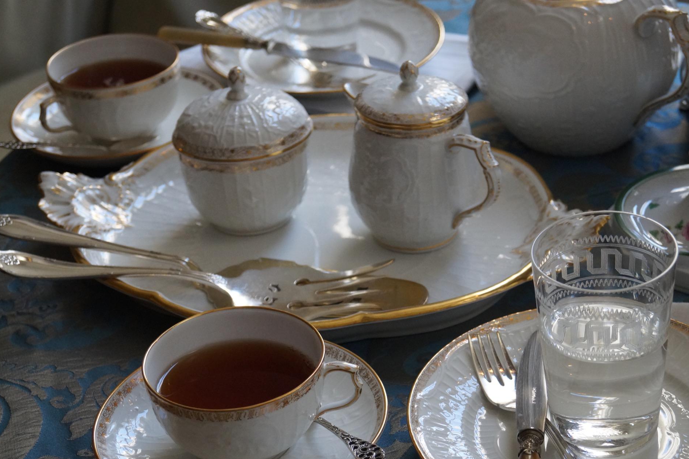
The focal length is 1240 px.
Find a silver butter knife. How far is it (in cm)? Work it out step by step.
Location: (275, 47)
Edges: (158, 31), (398, 66)
Size in the image = √((398 - 158)² + (66 - 31)²) = 243 px
Real size ≈ 20.1 cm
Depth = focal length · real size / size in the image = 1240 · 20.1 / 243 = 102.6 cm
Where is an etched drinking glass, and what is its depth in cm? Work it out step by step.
Location: (605, 325)
Edges: (603, 211), (605, 454)
Size in the image = √((605 - 603)² + (454 - 211)²) = 243 px
Real size ≈ 12.4 cm
Depth = focal length · real size / size in the image = 1240 · 12.4 / 243 = 63.3 cm
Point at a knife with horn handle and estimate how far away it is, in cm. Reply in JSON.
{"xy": [527, 458], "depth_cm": 61.1}
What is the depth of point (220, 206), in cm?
83.8
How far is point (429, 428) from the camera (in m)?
0.655
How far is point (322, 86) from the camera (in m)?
1.034
